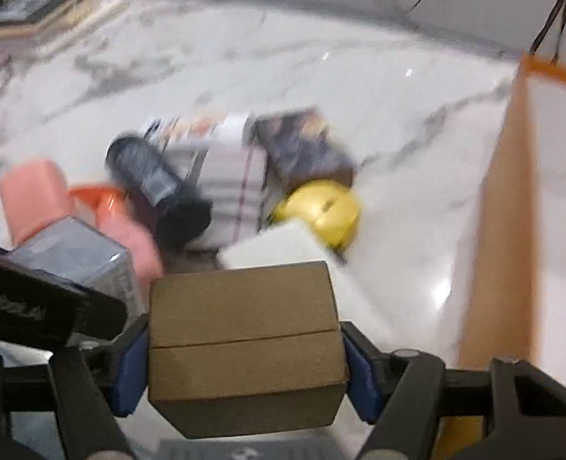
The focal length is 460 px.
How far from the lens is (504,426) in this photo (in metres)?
0.064

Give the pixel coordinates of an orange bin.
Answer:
(499, 222)

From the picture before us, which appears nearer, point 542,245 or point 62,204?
point 62,204

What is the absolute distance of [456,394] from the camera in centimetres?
8.5

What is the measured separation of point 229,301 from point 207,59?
1.533 ft

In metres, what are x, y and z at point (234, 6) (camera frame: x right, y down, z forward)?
(-0.072, -0.346, 0.665)

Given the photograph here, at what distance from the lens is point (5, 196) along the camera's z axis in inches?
11.58

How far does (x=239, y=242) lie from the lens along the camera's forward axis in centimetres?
30.2

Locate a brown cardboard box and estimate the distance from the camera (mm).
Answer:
(244, 322), 126 mm

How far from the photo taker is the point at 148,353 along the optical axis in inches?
4.65

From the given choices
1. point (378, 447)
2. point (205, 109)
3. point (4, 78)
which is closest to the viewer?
point (378, 447)

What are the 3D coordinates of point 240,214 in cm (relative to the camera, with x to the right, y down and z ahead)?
(-2.9, -1.1, 31.8)

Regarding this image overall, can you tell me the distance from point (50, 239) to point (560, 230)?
0.357 metres

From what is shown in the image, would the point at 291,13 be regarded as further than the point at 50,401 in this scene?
Yes

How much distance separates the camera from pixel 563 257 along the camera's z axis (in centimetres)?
31.1

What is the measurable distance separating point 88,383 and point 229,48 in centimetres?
54.1

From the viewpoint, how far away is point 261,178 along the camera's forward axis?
0.347 metres

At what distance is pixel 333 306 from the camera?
129 mm

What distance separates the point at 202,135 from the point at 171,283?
26.9cm
